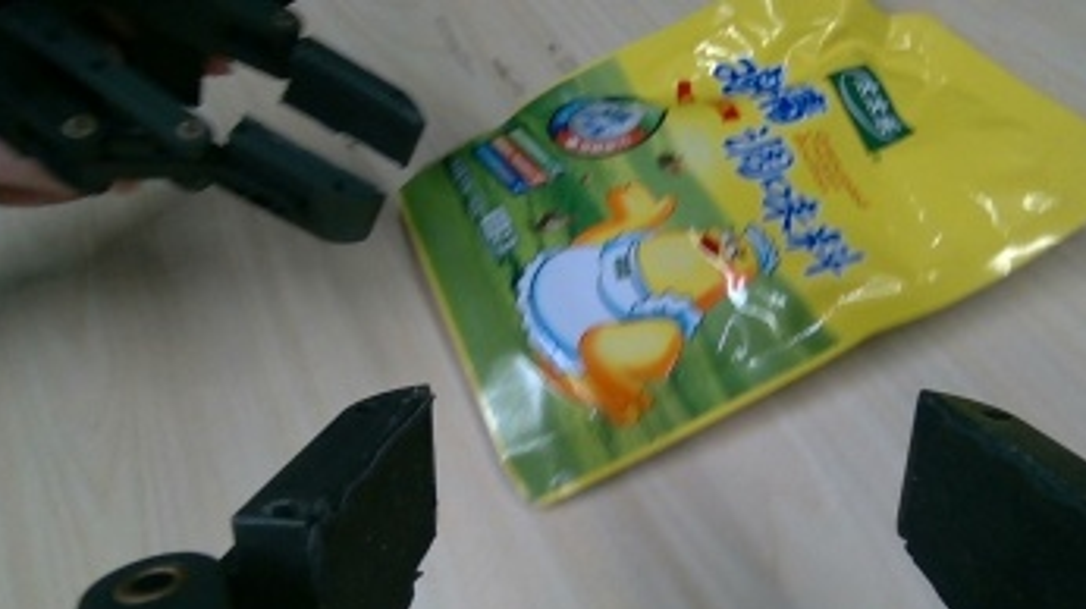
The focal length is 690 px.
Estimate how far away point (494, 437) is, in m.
0.20
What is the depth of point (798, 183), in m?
0.21
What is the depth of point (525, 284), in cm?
21.1
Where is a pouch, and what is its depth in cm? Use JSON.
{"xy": [754, 205], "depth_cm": 21.1}
